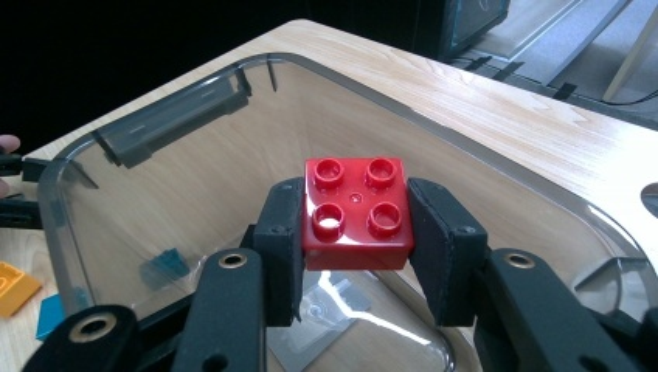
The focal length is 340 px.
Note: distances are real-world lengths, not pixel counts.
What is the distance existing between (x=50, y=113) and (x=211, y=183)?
871mm

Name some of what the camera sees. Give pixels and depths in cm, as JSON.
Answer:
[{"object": "red brick", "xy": [357, 211], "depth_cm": 9.8}, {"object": "open bin", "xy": [155, 117], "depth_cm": 20.4}]

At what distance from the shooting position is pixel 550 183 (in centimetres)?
12.7

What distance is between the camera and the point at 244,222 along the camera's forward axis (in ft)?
0.972

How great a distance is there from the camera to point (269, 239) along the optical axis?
7.3 centimetres

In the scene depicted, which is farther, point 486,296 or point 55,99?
point 55,99

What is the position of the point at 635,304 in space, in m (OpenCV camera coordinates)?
(0.087, 0.033, 0.095)

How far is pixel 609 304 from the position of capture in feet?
0.334

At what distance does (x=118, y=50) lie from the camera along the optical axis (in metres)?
0.899

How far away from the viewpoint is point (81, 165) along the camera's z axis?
0.183 metres

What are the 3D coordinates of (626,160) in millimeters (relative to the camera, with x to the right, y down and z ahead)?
(263, -23, 294)

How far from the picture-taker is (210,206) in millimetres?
262

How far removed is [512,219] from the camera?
147 mm

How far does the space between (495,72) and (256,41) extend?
4.459 feet

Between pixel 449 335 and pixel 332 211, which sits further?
pixel 449 335

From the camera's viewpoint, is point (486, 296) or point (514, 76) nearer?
point (486, 296)

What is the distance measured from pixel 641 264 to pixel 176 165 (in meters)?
0.237

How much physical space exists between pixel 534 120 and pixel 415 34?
1186 millimetres
